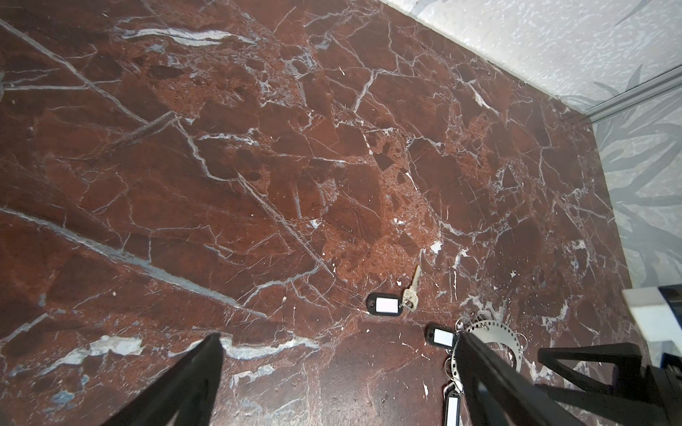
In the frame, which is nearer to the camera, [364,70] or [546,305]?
[364,70]

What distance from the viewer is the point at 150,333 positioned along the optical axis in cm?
19.0

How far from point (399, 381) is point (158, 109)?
35.8 centimetres

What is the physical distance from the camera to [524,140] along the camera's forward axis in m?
0.474

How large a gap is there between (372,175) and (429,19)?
1.176ft

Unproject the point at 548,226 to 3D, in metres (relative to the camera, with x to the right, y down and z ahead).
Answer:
(0.389, 0.025, 0.444)

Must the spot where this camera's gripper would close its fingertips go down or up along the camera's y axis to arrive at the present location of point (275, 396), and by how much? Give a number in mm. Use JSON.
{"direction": "down", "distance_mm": 103}

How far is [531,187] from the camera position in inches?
17.68

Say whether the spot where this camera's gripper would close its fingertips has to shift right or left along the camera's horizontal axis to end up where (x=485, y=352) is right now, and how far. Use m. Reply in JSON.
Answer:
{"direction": "right", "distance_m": 0.049}

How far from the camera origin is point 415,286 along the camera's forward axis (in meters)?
0.298

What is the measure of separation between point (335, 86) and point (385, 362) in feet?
1.046

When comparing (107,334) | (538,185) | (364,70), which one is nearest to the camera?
(107,334)

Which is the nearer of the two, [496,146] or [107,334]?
[107,334]

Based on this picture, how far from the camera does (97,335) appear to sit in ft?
0.584

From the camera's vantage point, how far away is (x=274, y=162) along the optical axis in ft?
0.855

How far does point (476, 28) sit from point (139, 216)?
616 millimetres

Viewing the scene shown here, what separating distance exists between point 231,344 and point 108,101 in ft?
0.751

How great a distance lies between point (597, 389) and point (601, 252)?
0.397 metres

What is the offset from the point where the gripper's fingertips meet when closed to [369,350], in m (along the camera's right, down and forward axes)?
(0.032, 0.089, 0.163)

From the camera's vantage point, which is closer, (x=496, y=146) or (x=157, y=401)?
(x=157, y=401)

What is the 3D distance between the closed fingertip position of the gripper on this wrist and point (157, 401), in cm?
5.7

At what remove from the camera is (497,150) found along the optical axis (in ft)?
1.415

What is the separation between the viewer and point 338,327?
9.83 inches

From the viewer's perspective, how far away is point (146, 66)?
0.230 meters

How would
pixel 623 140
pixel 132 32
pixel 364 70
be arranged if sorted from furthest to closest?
pixel 623 140 → pixel 364 70 → pixel 132 32

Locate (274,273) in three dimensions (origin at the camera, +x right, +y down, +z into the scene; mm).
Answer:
(-65, 56, 236)

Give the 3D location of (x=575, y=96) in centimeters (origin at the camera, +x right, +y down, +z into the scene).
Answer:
(61.2, -28.1, 62.0)
